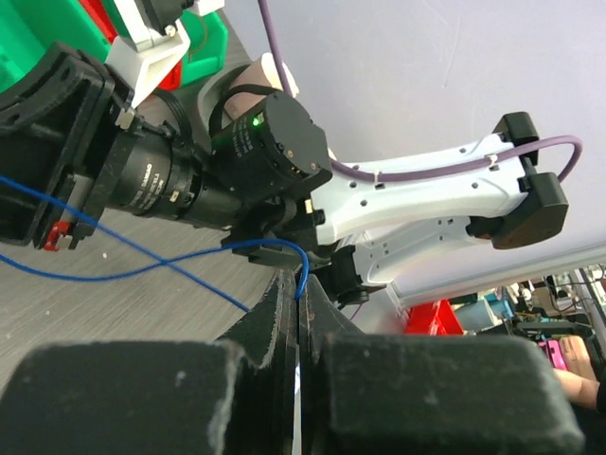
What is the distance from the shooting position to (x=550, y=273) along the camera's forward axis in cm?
75.9

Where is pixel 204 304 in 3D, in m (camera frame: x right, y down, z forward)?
(-0.130, 0.098, 0.483)

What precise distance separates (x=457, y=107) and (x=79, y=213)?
706mm

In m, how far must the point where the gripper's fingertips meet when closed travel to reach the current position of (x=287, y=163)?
0.091

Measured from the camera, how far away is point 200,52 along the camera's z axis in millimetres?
616

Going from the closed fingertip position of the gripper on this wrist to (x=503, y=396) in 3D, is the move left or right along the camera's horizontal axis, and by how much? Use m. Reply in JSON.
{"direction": "right", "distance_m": 0.020}

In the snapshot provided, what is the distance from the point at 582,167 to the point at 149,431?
849 millimetres

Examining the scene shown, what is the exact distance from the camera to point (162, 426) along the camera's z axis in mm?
29

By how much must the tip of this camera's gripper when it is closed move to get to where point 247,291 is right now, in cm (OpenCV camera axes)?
(-8.0, 7.3, 40.2)

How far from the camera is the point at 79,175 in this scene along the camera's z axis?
190 mm

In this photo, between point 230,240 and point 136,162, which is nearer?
point 136,162

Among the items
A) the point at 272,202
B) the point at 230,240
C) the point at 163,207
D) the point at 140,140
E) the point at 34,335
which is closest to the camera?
the point at 140,140

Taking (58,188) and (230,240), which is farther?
(230,240)

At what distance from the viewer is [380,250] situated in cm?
53.2

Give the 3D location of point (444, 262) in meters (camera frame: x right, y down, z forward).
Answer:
(0.328, 0.076, 0.865)

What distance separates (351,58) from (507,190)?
54.9 cm

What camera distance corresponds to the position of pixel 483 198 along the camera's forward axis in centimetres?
31.2

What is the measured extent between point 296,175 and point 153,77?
0.096 metres

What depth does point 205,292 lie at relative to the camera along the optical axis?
492 mm

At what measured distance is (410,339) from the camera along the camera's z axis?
0.111ft

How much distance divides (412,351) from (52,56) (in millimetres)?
235

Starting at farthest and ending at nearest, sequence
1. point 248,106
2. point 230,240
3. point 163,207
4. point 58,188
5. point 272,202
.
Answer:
point 248,106, point 230,240, point 272,202, point 163,207, point 58,188

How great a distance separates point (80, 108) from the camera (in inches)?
6.97

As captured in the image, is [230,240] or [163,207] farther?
[230,240]

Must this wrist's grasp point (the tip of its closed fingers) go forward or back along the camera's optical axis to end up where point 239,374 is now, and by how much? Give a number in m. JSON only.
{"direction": "back", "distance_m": 0.113}

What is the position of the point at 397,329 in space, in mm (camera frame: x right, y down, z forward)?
(221, 237, 880)

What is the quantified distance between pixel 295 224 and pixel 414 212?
105 mm
